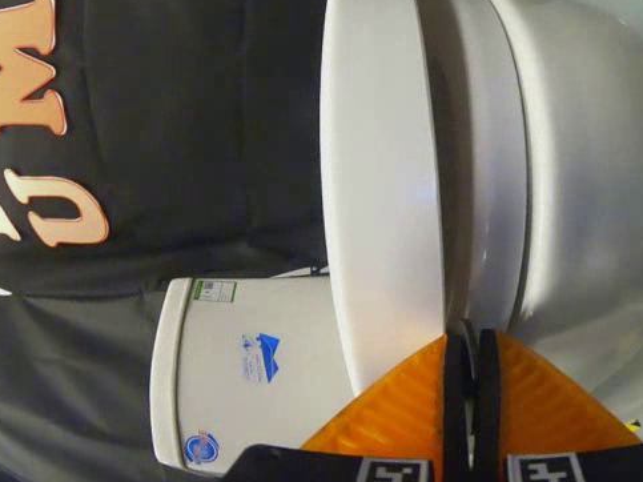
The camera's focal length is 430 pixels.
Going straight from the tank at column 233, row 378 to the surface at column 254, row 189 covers 92.3cm.
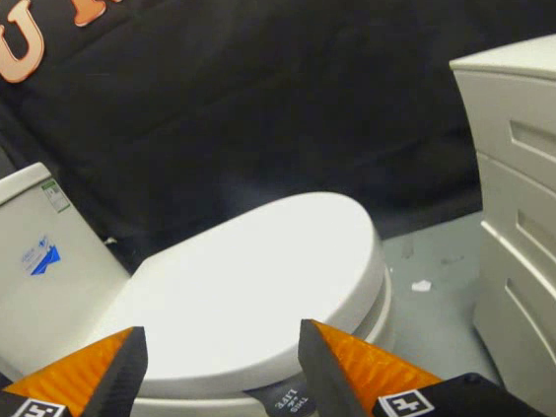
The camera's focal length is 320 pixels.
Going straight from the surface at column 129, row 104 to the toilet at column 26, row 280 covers 88.4cm.
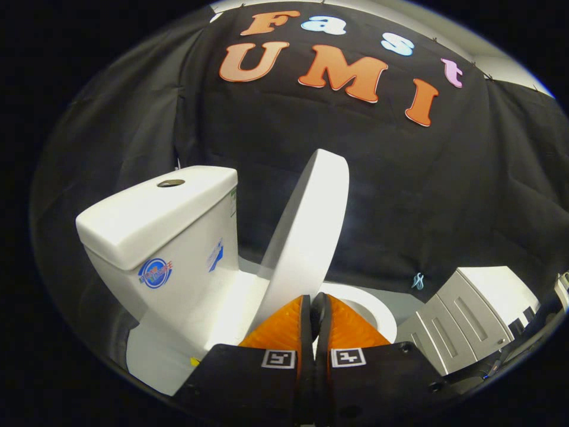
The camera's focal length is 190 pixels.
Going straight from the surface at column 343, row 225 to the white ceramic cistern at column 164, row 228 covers 107.0cm.
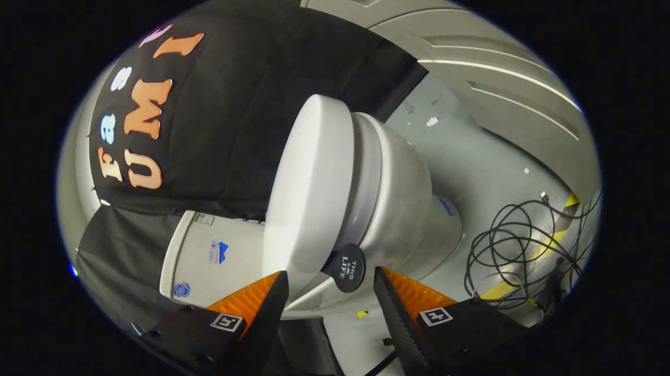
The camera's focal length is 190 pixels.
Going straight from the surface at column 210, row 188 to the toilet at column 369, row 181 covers 137.9cm.
